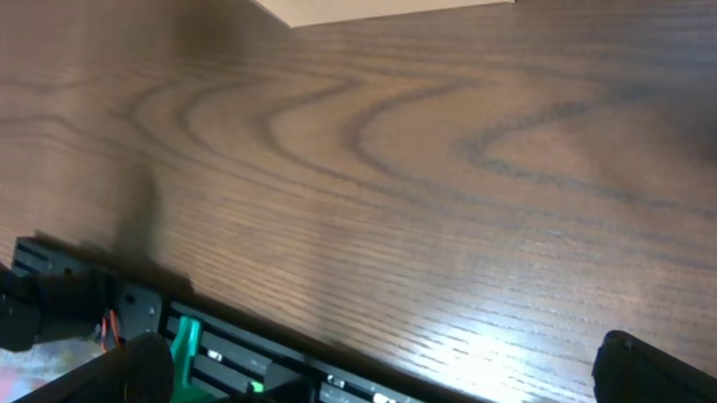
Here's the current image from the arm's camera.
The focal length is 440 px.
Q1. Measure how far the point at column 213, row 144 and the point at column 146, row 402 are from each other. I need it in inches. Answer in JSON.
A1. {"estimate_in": 14.1}

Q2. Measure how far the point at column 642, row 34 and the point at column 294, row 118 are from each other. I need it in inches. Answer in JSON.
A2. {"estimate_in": 10.0}

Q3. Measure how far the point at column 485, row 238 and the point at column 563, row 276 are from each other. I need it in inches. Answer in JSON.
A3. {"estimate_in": 2.0}

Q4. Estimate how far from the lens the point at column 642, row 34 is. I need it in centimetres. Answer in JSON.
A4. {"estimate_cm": 24.7}

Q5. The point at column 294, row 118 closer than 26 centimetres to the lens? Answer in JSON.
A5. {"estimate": false}

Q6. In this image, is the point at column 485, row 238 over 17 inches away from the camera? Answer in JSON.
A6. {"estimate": false}

